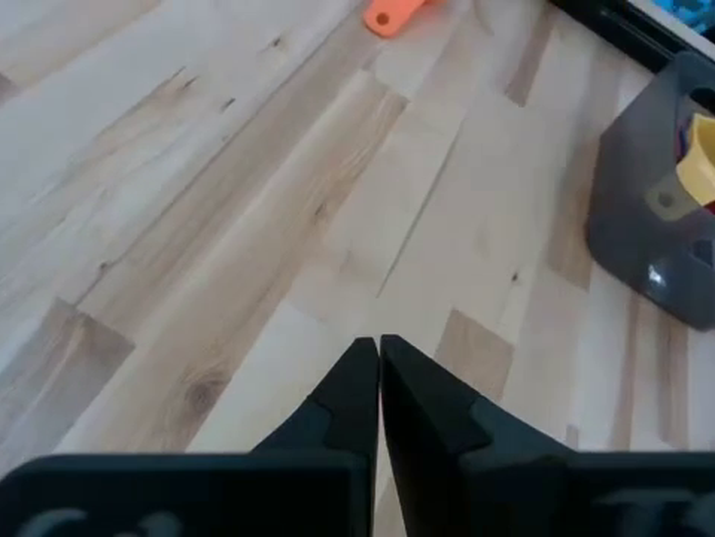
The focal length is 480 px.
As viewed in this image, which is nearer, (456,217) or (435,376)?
(435,376)

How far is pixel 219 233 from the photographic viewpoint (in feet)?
0.833

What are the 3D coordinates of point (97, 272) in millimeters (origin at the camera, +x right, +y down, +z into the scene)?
(-122, 2, 219)

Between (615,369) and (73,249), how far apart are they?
0.325m

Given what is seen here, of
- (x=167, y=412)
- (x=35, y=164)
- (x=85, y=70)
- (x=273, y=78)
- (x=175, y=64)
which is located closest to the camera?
(x=167, y=412)

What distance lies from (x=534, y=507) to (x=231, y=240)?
0.759 ft

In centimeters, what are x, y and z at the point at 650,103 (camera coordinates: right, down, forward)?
(22.7, -12.8, 38.5)

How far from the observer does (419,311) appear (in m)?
0.281

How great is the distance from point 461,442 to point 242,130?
26.8cm

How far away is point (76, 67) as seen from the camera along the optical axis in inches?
10.54

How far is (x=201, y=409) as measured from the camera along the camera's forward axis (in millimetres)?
209

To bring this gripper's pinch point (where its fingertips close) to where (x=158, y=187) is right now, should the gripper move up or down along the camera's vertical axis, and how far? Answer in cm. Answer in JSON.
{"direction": "up", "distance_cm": 6.4}

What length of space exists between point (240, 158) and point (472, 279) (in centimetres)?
16.1

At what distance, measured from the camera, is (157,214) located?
0.804 feet

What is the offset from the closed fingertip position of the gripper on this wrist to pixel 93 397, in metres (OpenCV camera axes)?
(-0.115, 0.034, 0.085)

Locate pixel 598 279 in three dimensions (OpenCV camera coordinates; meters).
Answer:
(0.172, 0.008, 0.355)

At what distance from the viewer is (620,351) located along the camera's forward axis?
12.94 inches

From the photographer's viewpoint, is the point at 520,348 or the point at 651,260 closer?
the point at 520,348

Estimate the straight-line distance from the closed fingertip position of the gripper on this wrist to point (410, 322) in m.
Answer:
0.166

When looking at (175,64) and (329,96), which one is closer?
(175,64)

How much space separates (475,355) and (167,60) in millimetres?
261

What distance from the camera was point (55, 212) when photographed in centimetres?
22.4

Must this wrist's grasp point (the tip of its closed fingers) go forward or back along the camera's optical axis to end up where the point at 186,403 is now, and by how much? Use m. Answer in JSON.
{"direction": "forward", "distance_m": 0.099}

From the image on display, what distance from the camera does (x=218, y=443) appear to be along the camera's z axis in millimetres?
205

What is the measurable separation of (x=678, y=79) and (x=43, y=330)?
1.460 feet

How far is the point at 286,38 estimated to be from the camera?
0.350 m

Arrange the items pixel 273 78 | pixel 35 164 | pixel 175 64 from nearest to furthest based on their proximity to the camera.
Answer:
pixel 35 164 → pixel 175 64 → pixel 273 78
